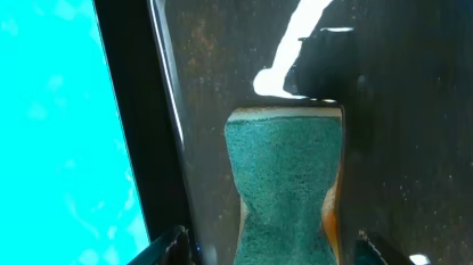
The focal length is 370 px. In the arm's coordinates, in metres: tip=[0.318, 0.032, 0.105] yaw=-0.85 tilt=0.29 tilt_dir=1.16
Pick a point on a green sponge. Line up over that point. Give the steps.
Green sponge: pixel (285, 188)
Going straight down, the gripper lands at: (292, 156)
Offset right in the picture ≈ -0.003 m
Offset up in the picture ≈ -0.016 m
Picture right, in the arm's axes = (cos(yaw), sin(yaw)) = (cos(-0.85), sin(-0.85)) = (0.660, -0.751)
Picture up, in the arm's axes = (-sin(yaw), cos(yaw)) = (0.751, 0.660)
Move = offset right × picture right + offset up × picture up = -0.003 × (0.660, -0.751) + (-0.016) × (0.751, 0.660) = (-0.014, -0.008) m
Goal = tip + move = (0.318, 0.032) + (-0.014, -0.008) = (0.304, 0.024) m
Length of the move = √((-0.014)² + (-0.008)²) = 0.016 m
Lined up already (within 0.02 m)? 0.016 < 0.02, so yes
